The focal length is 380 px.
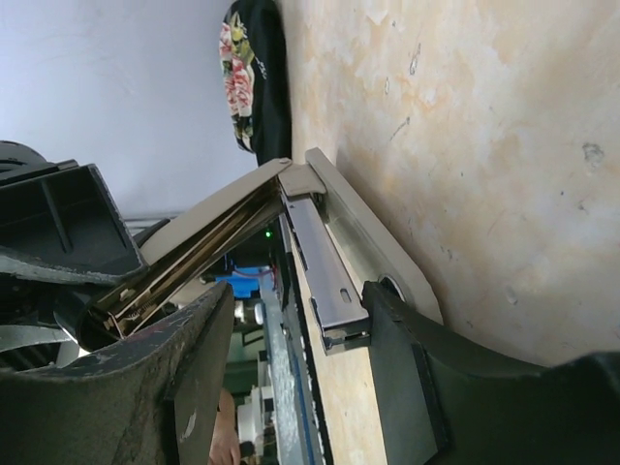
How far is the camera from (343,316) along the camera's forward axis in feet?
0.439

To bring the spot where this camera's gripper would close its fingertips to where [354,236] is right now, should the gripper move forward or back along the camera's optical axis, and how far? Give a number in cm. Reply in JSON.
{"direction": "forward", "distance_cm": 2.3}

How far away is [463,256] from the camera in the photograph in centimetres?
11.2

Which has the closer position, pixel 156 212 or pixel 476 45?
pixel 476 45

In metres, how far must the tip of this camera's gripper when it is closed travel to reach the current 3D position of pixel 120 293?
0.072

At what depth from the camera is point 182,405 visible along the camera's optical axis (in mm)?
85

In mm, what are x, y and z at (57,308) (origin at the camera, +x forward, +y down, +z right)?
(155, 30, -104)

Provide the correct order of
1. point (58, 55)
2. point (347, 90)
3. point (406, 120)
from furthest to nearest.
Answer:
point (58, 55)
point (347, 90)
point (406, 120)

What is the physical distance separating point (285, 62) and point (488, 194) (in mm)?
362

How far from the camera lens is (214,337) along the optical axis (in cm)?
11.4

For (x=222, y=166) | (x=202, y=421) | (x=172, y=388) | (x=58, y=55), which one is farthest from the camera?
(x=222, y=166)

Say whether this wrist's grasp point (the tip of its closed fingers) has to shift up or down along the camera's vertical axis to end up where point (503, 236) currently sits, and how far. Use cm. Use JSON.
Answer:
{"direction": "up", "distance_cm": 2.0}

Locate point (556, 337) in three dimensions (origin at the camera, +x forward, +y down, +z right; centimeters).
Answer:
(8.1, 2.2, 5.3)

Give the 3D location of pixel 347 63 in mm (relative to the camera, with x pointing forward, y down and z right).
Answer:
(205, -93, 20)

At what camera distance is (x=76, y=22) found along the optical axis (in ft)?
1.900

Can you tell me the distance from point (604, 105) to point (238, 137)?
581 mm

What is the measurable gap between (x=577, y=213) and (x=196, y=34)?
683mm

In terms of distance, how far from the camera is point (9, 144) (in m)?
0.257

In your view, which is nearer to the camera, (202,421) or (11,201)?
(202,421)

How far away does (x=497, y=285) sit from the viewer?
9.8 centimetres

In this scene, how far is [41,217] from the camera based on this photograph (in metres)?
0.172

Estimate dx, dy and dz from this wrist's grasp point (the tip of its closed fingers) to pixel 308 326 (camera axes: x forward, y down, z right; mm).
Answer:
(251, 76, 2)

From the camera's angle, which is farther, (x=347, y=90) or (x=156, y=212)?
(x=156, y=212)

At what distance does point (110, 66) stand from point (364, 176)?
630mm

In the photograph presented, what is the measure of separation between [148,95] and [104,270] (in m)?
0.641

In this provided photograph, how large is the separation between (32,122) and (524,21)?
83.2cm

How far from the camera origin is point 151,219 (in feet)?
2.930
